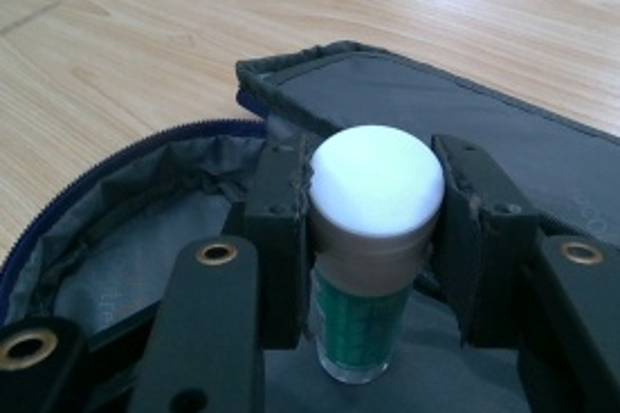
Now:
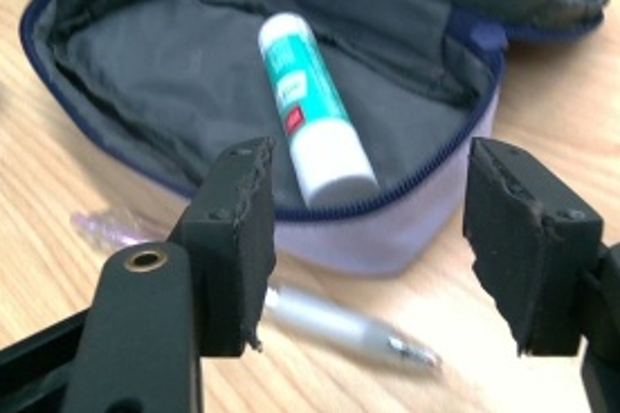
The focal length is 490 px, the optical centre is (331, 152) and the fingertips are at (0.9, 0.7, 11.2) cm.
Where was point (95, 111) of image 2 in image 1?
out of view
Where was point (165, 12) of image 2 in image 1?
[190, 225]
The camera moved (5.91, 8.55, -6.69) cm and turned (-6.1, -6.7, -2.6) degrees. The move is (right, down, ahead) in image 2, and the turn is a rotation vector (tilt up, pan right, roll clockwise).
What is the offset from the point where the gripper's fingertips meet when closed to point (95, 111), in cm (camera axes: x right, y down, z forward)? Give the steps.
Same point in image 1: out of view, so can't triangulate
Depth by eye ≈ 20.8 cm
Right of the camera = (x - centre x) · depth / focal length = (95 - 331) · 20.8 / 490 = -10.0 cm
Down from the camera = (y - centre y) · depth / focal length = (111 - 152) · 20.8 / 490 = -1.7 cm
From the fingertips = (right, down, depth) - fingertips = (-10.0, -1.7, 20.8) - (0.9, 0.7, 11.2) = (-10.9, -2.4, 9.6) cm
Would the fingertips close on that exact spot? no
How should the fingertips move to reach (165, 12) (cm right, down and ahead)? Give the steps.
Same point in image 1: (190, 225)
Lens distortion: small
Without the rotation = (190, 225) rotated by (6.1, 6.7, 2.6) degrees = (249, 166)
Disparity in y = 166 - 12 = 154 px
Pixels from centre = 166 - 152 = 14 px
Depth = (focal length · move down - pixels from centre · move ahead) / disparity = (490 · 8.55 - 14 · (-6.69)) / 154 = (4189.5 - (-93.66)) / 154 = 4283.16 / 154 = 27.8 cm
Right of the camera = (x - centre x) · depth / focal length = (165 - 331) · 27.8 / 490 = -9.4 cm
Down from the camera = (y - centre y) · depth / focal length = (12 - 152) · 27.8 / 490 = -7.9 cm
From the fingertips = (right, down, depth) - fingertips = (-9.4, -7.9, 27.8) - (0.9, 0.7, 11.2) = (-10.3, -8.6, 16.6) cm
Would the fingertips close on that exact spot? no
